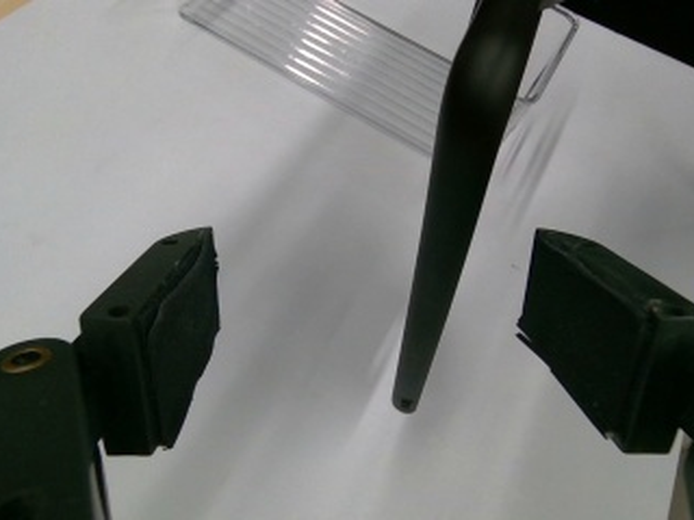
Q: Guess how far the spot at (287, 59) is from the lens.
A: ~34.2 cm
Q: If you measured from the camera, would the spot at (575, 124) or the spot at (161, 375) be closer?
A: the spot at (161, 375)
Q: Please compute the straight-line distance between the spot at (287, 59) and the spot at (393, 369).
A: ~23.3 cm
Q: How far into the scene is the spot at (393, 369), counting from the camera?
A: ~25.3 cm
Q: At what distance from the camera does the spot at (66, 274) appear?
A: ~24.8 cm
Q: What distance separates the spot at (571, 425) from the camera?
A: ~25.5 cm
